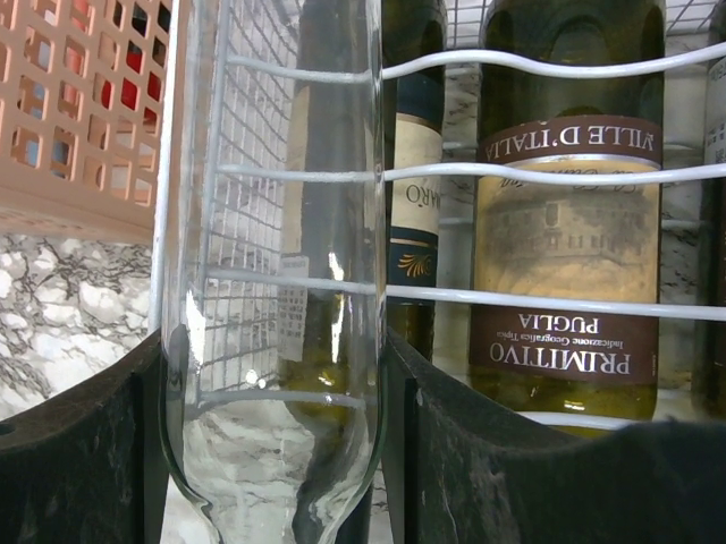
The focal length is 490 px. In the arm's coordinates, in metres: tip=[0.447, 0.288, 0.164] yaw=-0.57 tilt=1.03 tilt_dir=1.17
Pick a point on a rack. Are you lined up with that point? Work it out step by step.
Rack: at (241, 282)
Spot straight below the gripper: (281, 337)
Offset right in the picture ~ 0.003 m
Offset up in the picture ~ 0.012 m
Picture right, in the arm's axes = (cos(yaw), sin(yaw)) = (cos(-0.57), sin(-0.57)) = (0.842, -0.540)
Picture up, in the arm's axes = (-sin(yaw), cos(yaw)) = (0.540, 0.842)
Move = offset right * picture right + offset up * picture up = 0.003 * (0.842, -0.540) + 0.012 * (0.540, 0.842) = (0.009, 0.008) m
Goal = tip + move = (0.447, 0.288) + (0.009, 0.008) = (0.456, 0.296) m
Length of the move = sqrt(0.009**2 + 0.008**2) = 0.012 m
Lined up (within 0.02 m)? 0.012 < 0.02, so yes
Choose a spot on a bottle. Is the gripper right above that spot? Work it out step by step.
Bottle: at (565, 238)
Spot straight below the gripper: (281, 337)
Offset right in the picture ~ 0.093 m
Offset up in the picture ~ 0.037 m
Picture right, in the arm's axes = (cos(yaw), sin(yaw)) = (cos(-0.57), sin(-0.57)) = (0.842, -0.540)
Picture up, in the arm's axes = (-sin(yaw), cos(yaw)) = (0.540, 0.842)
Move = offset right * picture right + offset up * picture up = 0.093 * (0.842, -0.540) + 0.037 * (0.540, 0.842) = (0.098, -0.019) m
Goal = tip + move = (0.447, 0.288) + (0.098, -0.019) = (0.545, 0.269) m
Length of the move = sqrt(0.098**2 + (-0.019)**2) = 0.100 m
Lined up (within 0.02 m)? 0.100 >= 0.02, so no
